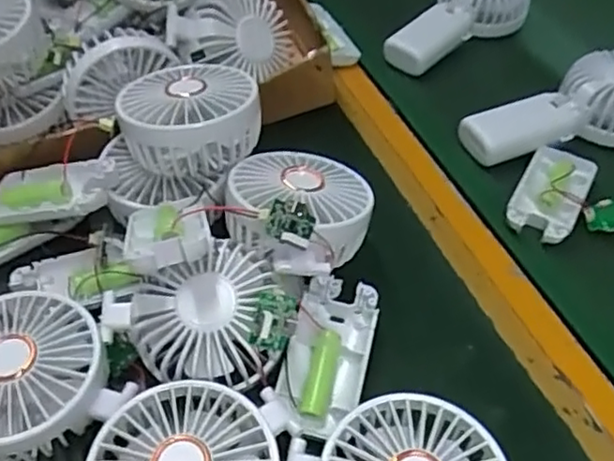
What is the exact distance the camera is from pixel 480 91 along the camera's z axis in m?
0.605

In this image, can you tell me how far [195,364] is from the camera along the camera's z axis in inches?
13.07

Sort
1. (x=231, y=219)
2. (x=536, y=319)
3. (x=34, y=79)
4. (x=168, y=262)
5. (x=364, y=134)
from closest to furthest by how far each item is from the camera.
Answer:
(x=168, y=262), (x=231, y=219), (x=536, y=319), (x=34, y=79), (x=364, y=134)

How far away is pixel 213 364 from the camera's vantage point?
334 millimetres

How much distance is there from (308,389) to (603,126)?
342mm

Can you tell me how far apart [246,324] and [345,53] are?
321 millimetres

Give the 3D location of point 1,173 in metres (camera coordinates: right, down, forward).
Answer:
(-0.210, -0.039, 0.429)

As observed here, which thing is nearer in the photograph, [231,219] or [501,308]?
[231,219]

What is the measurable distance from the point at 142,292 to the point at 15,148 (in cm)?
16.3

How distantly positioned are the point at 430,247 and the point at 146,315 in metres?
0.200

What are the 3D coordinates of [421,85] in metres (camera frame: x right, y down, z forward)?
(0.107, -0.135, 0.591)

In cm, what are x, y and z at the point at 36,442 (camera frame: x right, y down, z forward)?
(-13.1, 10.3, 30.3)

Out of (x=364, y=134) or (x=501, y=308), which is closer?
(x=501, y=308)

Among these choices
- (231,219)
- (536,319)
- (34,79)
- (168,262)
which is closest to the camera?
(168,262)

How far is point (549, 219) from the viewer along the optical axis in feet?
1.485

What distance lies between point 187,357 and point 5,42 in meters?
0.236

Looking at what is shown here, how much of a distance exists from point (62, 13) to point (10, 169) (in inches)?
5.49

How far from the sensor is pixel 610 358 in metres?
0.479

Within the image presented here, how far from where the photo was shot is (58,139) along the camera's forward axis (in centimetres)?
42.5

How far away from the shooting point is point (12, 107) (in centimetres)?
46.2

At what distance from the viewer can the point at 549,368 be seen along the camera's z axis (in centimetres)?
36.9

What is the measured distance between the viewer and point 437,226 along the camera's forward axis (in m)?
0.444

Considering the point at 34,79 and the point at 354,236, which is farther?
the point at 34,79
